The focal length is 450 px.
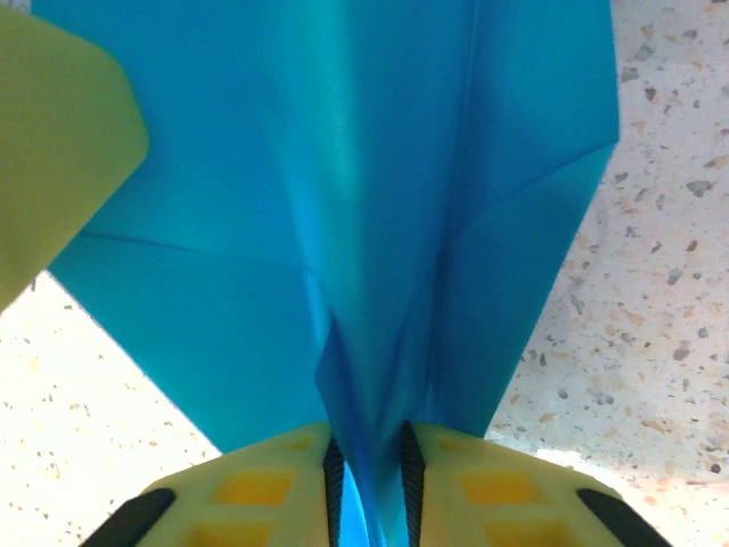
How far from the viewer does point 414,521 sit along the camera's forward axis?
0.076 metres

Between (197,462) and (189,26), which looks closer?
(189,26)

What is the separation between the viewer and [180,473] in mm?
67

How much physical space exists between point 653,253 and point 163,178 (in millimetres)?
113

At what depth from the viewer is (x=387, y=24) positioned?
3.53 inches

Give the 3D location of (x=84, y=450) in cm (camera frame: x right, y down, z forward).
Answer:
(-8.5, 5.2, 13.4)

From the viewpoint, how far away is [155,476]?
0.129 metres

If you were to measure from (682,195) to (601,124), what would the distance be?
0.022 m

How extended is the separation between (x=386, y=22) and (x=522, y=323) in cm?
7.0

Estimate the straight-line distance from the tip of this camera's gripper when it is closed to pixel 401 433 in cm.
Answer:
1.0

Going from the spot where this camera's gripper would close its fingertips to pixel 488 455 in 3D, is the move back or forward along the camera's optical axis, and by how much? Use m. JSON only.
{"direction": "back", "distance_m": 0.021}

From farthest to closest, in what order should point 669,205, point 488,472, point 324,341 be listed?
point 324,341 > point 669,205 > point 488,472

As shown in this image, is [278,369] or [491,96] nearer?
[491,96]

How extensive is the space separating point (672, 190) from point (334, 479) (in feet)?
0.285

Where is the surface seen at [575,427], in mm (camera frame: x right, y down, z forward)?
(48, 34, 102)

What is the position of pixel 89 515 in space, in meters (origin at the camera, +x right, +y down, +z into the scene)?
(-0.086, 0.074, 0.137)

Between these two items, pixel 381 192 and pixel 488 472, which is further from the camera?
pixel 381 192

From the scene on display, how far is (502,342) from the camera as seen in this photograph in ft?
0.332

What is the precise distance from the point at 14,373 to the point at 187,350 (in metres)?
0.063

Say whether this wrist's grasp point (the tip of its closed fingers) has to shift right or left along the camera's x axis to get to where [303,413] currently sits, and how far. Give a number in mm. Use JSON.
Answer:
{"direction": "left", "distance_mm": 18}

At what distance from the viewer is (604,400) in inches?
3.92

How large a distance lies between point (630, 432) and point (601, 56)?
3.17 inches

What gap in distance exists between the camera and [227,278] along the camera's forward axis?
0.112 metres

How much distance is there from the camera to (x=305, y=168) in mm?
101

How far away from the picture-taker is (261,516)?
0.185 feet

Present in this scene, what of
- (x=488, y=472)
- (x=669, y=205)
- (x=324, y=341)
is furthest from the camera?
(x=324, y=341)

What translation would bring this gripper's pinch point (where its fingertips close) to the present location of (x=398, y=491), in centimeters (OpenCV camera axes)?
(0.6, 1.5, 1.0)
